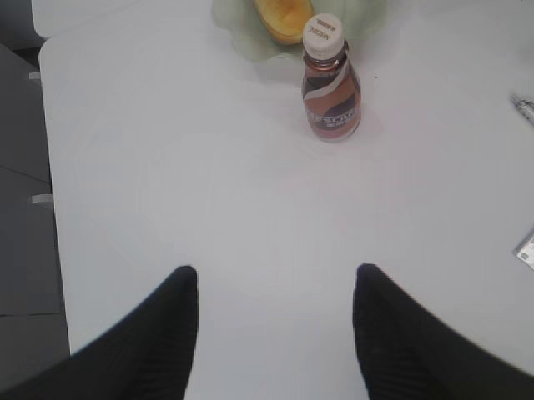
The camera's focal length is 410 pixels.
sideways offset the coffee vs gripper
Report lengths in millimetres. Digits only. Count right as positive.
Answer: +53
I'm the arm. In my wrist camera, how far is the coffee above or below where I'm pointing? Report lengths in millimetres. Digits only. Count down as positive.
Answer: -19
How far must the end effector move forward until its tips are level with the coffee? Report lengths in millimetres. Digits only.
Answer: 273
